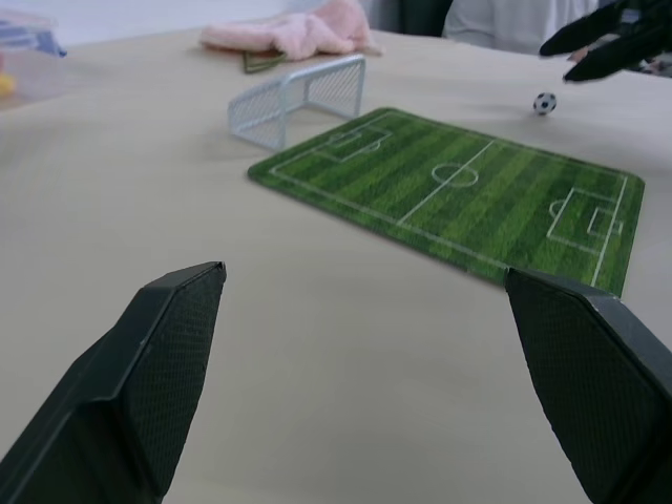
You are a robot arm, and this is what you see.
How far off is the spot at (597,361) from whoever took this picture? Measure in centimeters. approximately 6.7cm
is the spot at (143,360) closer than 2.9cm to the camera no
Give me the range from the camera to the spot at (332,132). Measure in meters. approximately 0.369m
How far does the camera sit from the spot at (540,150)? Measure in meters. approximately 0.355m
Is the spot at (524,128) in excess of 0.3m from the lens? yes
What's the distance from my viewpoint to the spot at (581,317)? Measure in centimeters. approximately 7.2cm
